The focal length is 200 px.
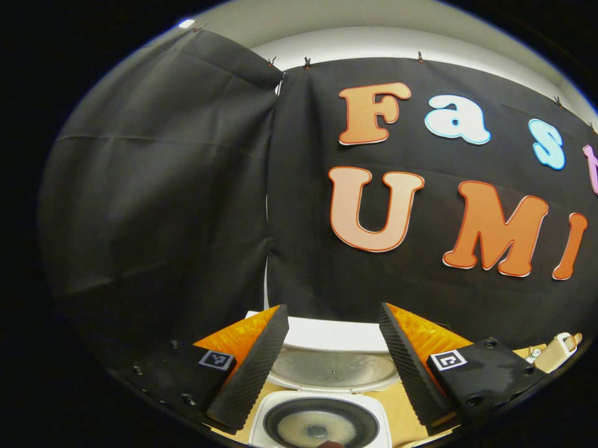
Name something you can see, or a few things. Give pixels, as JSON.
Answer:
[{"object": "dark inner pot", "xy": [321, 427]}]

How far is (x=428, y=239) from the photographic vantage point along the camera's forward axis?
51.5cm

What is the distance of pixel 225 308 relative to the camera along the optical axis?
71.4 cm

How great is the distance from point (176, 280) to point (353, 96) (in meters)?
0.979

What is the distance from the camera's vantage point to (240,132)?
0.669 m

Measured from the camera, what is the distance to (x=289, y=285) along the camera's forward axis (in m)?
0.859

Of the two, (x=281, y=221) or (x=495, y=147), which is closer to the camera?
(x=495, y=147)

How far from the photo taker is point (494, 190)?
374 millimetres

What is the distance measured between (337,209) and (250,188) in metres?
0.354

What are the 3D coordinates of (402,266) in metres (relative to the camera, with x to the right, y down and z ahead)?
(0.331, 0.158, 0.568)

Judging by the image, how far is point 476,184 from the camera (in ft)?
1.345

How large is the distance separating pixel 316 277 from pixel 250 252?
29.3 cm

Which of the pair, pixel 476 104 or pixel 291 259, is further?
pixel 291 259

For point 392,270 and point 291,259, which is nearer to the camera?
point 392,270

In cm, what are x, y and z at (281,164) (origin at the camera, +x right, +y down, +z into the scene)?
(-8.1, -28.1, 80.2)

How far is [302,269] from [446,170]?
2.267 feet

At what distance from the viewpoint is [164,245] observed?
1.591 ft

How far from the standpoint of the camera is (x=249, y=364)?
0.232 ft
